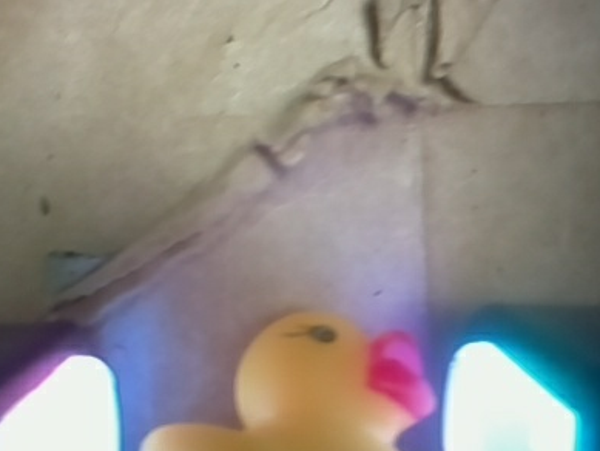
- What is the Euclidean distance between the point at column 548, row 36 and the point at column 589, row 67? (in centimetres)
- The point at column 589, row 67 lies at a distance from the point at column 548, row 36 of about 0.9 centimetres.
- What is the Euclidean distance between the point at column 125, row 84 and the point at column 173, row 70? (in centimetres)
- The point at column 173, row 70 lies at a distance from the point at column 125, row 84 of about 0.9 centimetres.
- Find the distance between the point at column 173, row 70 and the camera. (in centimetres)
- The camera sees the point at column 173, row 70 at a depth of 8.4 centimetres.
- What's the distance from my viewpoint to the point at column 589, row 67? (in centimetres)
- The depth of the point at column 589, row 67 is 8.8 centimetres.
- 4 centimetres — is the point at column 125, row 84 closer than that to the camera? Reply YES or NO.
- NO
